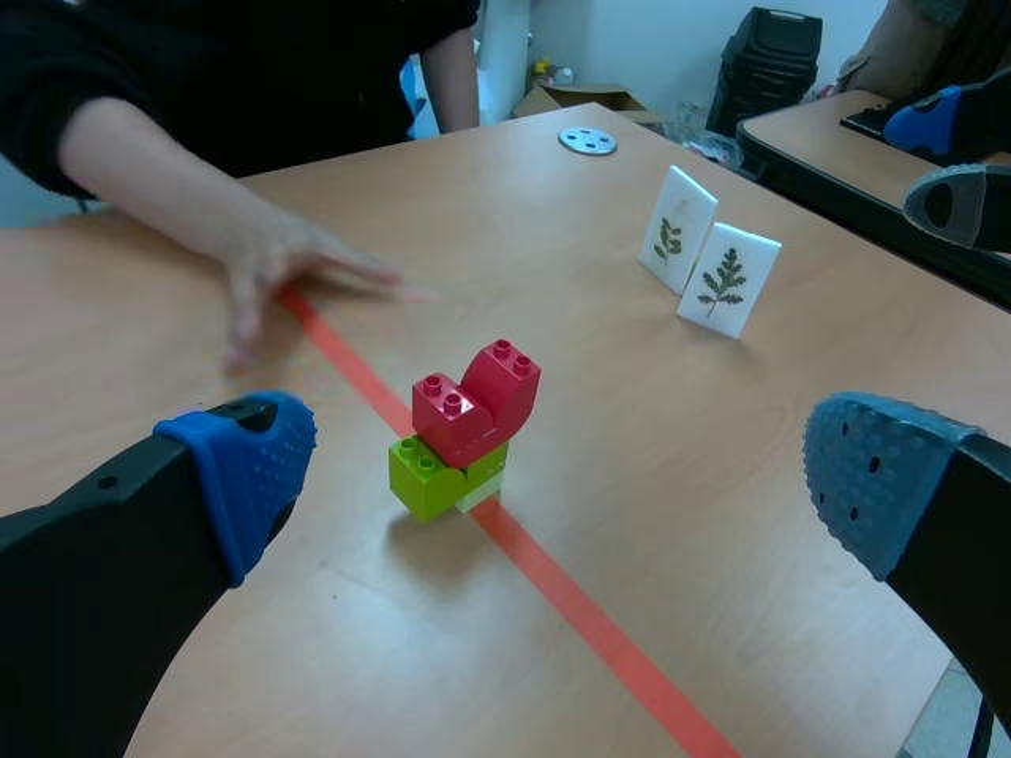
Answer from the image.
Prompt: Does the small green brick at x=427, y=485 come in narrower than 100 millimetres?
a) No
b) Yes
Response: b)

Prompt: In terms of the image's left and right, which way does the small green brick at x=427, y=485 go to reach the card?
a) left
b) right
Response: b)

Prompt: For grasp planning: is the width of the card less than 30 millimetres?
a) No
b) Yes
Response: a)

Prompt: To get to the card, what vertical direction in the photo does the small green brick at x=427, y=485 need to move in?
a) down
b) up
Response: b)

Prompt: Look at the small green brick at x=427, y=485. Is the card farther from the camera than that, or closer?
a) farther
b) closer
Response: a)

